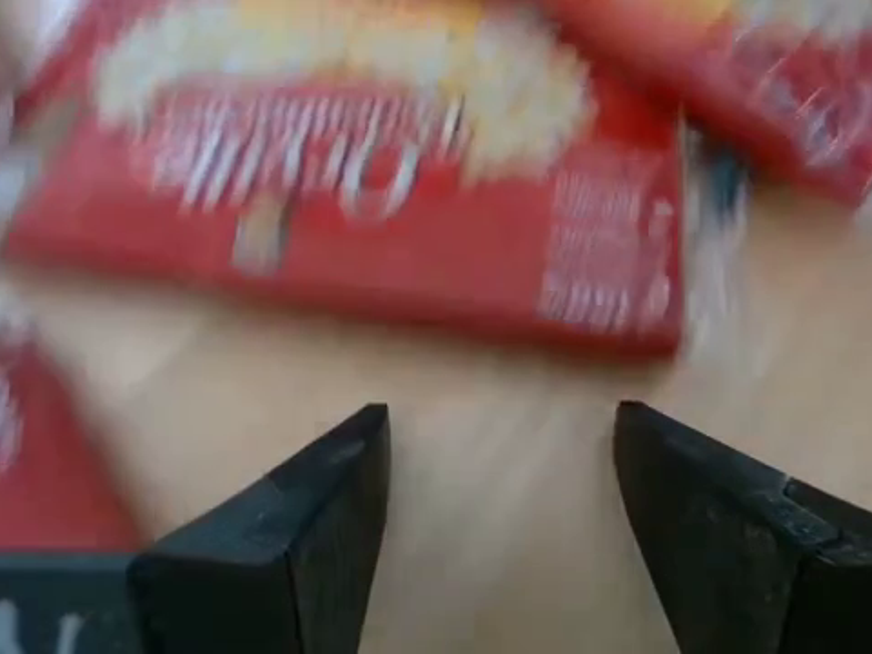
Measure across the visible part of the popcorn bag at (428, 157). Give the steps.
Actual size ≈ 16.2 cm
Edge pixels: (32, 95), (739, 207)
Apparent size = √((739 - 32)² + (207 - 95)²) = 716 px
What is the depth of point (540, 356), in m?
0.115
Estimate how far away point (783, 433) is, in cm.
10.8
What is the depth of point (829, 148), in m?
0.119
